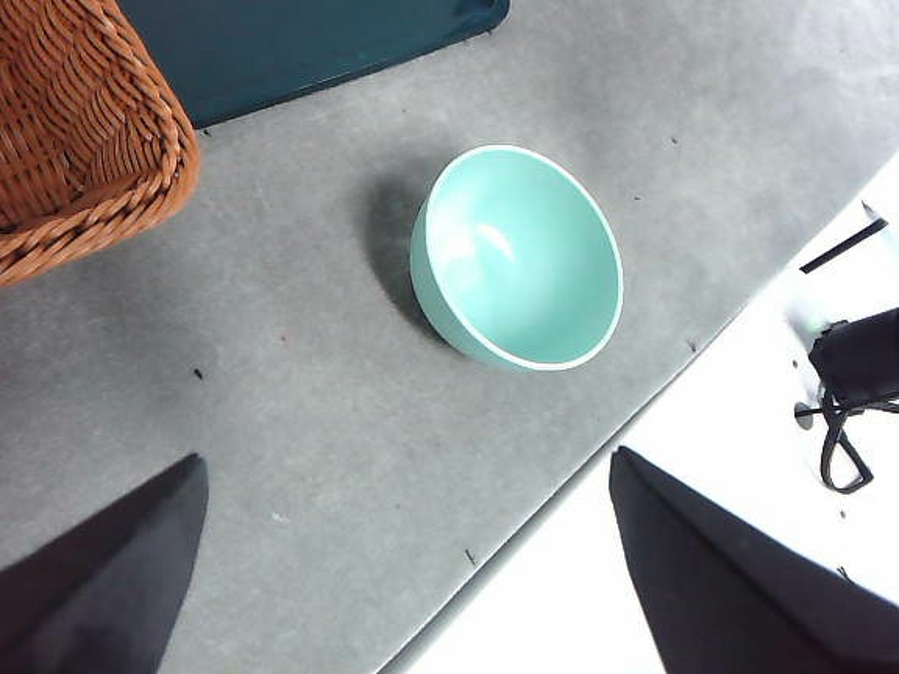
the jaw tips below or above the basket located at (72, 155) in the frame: below
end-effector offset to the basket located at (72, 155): left: 146mm, up: 23mm and forward: 202mm
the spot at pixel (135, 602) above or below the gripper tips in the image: below
